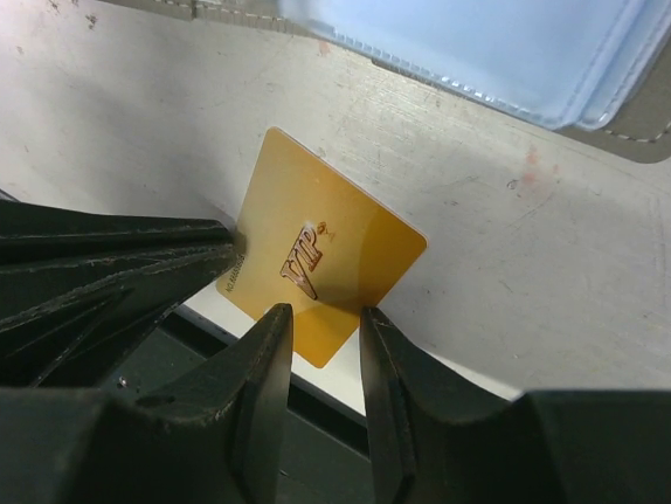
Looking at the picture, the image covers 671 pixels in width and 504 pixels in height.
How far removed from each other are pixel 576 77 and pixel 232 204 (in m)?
0.11

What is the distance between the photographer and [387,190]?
0.387ft

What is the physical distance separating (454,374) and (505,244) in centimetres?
3.8

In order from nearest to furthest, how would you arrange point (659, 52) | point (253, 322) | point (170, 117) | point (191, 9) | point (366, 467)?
point (659, 52) < point (191, 9) < point (170, 117) < point (253, 322) < point (366, 467)

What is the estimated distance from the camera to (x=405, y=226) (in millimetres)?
122

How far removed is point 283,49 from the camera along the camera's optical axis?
0.361 feet

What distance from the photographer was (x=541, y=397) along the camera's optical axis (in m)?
0.03

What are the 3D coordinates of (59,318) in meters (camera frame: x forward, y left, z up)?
(0.125, 0.076, -0.018)

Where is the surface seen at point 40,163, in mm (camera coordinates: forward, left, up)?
(200, 130, 39)

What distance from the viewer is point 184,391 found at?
3.00 inches

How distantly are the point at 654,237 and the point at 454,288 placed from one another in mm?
48

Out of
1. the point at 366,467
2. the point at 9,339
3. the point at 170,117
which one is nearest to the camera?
the point at 9,339

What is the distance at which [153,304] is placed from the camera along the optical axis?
15.0cm

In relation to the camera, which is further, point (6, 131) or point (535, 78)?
point (6, 131)

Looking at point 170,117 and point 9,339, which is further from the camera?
point 170,117

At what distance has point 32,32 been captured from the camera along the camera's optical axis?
0.15 meters

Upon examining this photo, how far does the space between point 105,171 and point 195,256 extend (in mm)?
66

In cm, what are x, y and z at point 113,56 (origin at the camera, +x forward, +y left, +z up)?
(14.0, 6.8, 6.0)

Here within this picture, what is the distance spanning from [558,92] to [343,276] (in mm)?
86

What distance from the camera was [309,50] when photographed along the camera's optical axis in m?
0.11

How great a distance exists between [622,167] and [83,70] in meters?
0.16

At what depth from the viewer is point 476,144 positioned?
10.0 cm

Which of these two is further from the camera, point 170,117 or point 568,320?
point 170,117
